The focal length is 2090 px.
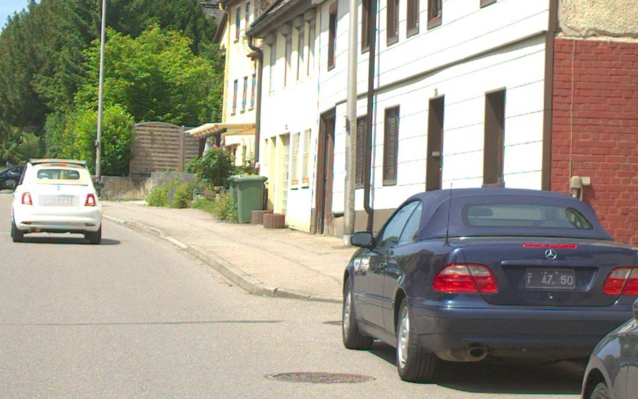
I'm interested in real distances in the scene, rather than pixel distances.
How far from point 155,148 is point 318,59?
32.8 meters

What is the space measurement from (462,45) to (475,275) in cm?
1639

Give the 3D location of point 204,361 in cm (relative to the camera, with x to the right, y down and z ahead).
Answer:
(-87, 122, 1589)

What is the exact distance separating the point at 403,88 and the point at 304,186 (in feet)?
42.8

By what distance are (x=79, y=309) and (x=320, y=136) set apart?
2282 cm

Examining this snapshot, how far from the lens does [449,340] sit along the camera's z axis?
47.0 feet

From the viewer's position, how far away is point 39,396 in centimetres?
1333

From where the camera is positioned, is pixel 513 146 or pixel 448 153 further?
pixel 448 153

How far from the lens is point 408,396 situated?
1380 centimetres

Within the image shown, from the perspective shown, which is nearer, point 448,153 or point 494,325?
point 494,325

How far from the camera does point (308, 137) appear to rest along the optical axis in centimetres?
4602

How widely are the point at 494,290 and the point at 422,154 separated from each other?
59.7ft

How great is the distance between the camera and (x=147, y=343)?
56.5ft

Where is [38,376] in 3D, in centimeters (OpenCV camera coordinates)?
(-197, 123, 1455)

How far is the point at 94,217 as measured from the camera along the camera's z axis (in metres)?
36.9

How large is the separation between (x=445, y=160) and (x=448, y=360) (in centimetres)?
1617

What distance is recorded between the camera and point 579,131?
2464 cm

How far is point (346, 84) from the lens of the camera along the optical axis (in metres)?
40.3

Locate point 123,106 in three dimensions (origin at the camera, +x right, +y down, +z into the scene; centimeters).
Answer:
(-734, -347, 7821)

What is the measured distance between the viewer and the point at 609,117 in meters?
24.7

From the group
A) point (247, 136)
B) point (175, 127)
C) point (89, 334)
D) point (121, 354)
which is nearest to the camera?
point (121, 354)

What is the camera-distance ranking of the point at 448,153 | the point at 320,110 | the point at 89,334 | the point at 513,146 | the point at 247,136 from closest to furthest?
the point at 89,334, the point at 513,146, the point at 448,153, the point at 320,110, the point at 247,136

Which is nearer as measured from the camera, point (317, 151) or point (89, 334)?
point (89, 334)
